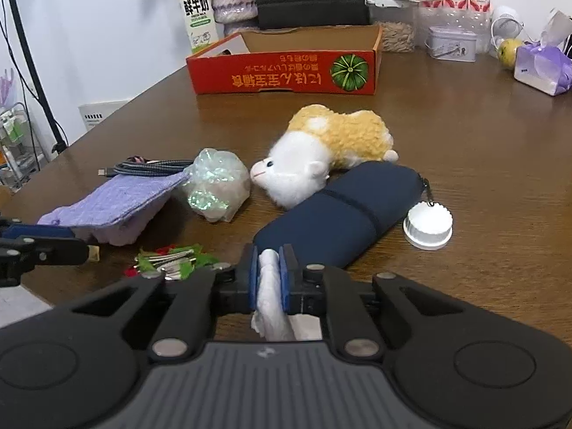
Q1. Would a gripper nudging the yellow-green fruit near (x=506, y=51) straight to the image's closest side edge push it left or right?
A1. right

Q2. Cutting the print down the middle and keeping only the left piece, would you still have most of the yellow-green fruit near (x=506, y=51)?
A2. no

